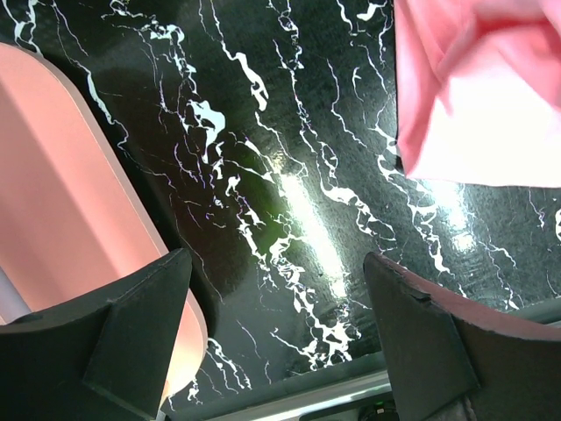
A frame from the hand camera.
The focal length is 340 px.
Question: Does the camera see point <195, 388> at a greater distance than point <195, 128>? True or false?
Answer: True

Question: Find the depth of point <197, 65>. (Unit: millimeters) Tell me briefly.
Answer: 302 mm.

Question: Point <378, 137> closer than 460 mm to the lens? True or false?
Answer: True

Question: How distant is point <195, 128> from point <338, 159> in millimeters? Tell me briefly.
Answer: About 136 mm, straight-line.

Question: What's the depth to point <352, 237> in millimeters? Answer in a sentence.
Answer: That's 330 mm.

Question: At what distance from the camera does point <338, 159> appear in millimeters? Tell me briefly.
Answer: 310 mm.

